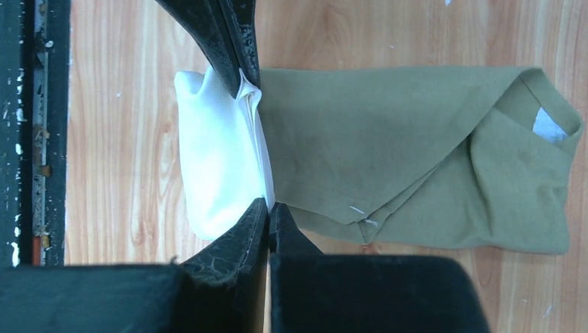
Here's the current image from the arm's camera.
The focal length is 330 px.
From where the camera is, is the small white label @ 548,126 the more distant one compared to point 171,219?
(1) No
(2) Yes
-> 1
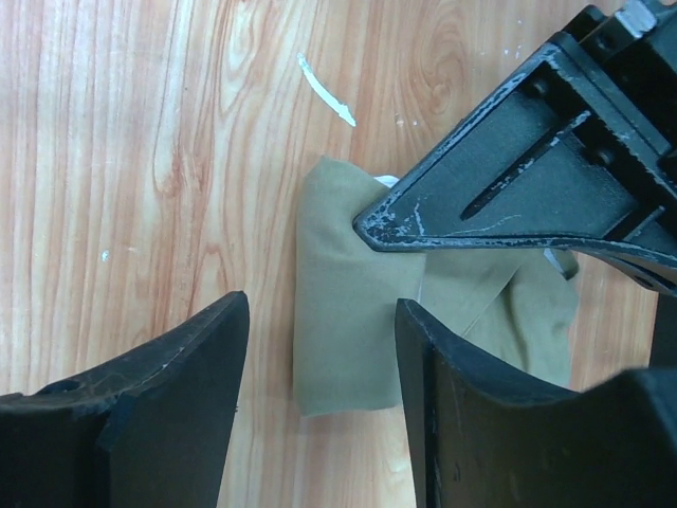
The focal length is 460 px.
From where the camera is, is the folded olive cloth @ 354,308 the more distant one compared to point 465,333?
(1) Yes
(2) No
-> 2
